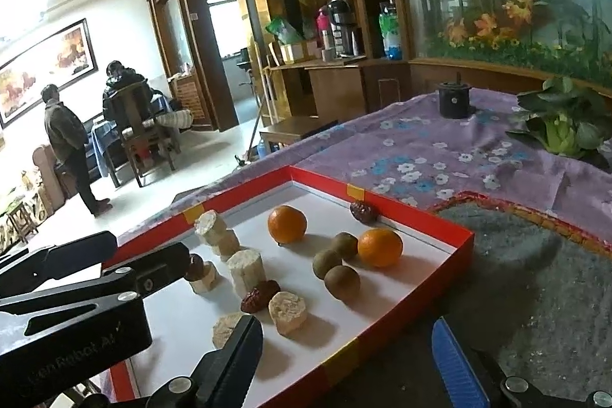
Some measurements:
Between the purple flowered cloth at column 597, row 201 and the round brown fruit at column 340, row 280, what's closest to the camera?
round brown fruit
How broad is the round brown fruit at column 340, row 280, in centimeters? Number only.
2.6
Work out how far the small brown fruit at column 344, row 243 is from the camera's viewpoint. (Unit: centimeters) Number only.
24.6
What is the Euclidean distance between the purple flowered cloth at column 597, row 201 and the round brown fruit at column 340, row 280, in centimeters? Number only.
31.0
